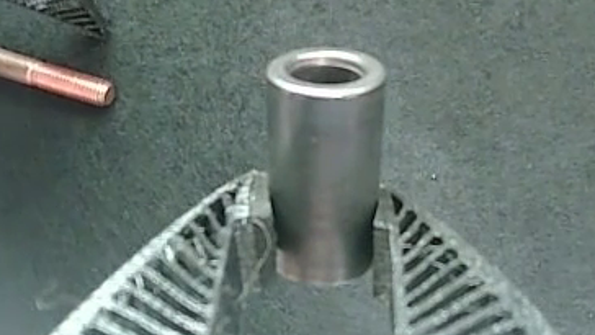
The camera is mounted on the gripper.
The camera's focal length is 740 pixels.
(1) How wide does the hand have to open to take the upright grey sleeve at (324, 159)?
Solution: roughly 1.8 cm
